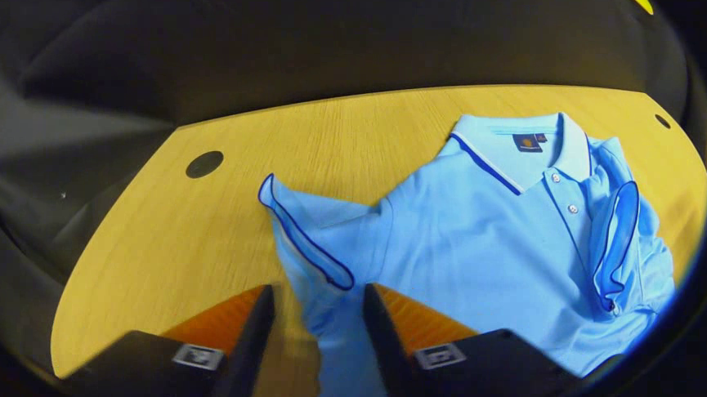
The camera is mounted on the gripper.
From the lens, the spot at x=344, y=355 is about 122 millimeters away.
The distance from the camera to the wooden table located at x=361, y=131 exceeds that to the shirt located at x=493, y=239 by 114 millimeters.
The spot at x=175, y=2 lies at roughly 148 millimeters from the camera.
